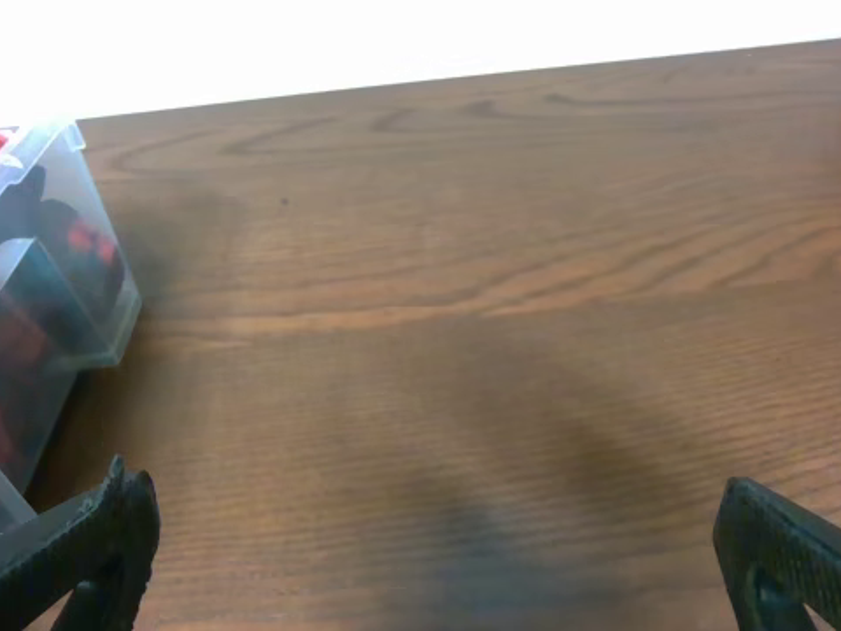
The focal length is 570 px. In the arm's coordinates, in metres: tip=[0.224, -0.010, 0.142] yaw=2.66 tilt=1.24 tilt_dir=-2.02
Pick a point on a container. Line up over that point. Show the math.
Container: at (9, 297)
Spot straight below the gripper: below the image
Error right in the image: about -0.201 m
Error up in the image: about 0.145 m
Image right, in the arm's axes = (cos(yaw), sin(yaw)) = (cos(2.66), sin(2.66)) = (-0.886, 0.463)
Image up, in the arm's axes = (-sin(yaw), cos(yaw)) = (-0.463, -0.886)
Move = error right * image right + error up * image up = -0.201 * (-0.886, 0.463) + 0.145 * (-0.463, -0.886) = (0.111, -0.222) m
New position = tip + move = (0.224, -0.010) + (0.111, -0.222) = (0.335, -0.232) m
Length of the move = sqrt(0.111^2 + (-0.222)^2) = 0.248 m
Lined up to begin with (within 0.02 m)? 0.248 >= 0.02, so no
